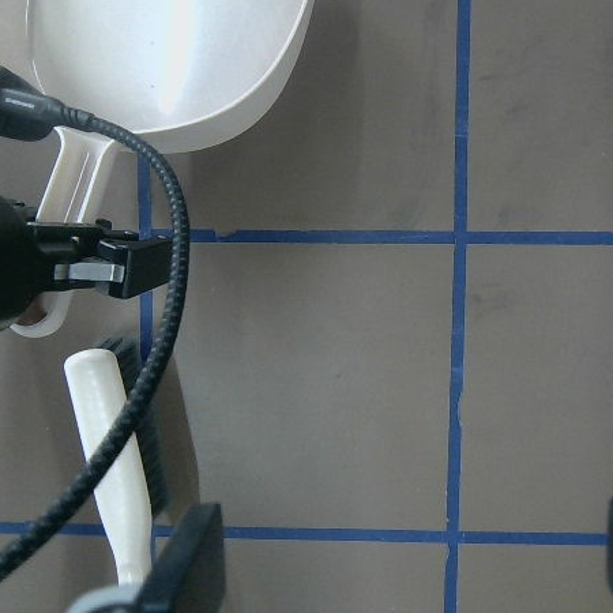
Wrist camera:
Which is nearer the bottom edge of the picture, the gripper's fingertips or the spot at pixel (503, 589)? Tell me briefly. The spot at pixel (503, 589) is closer to the bottom edge than the gripper's fingertips.
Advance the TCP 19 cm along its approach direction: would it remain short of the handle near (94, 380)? yep
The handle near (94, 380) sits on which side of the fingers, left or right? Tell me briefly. Pretty sure it's left.
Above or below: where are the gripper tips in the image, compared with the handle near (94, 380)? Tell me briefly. In the image, the gripper tips are below the handle near (94, 380).
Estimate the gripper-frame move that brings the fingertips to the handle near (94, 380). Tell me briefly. Shift 20.4 cm left, 3.6 cm down and 27.7 cm forward.
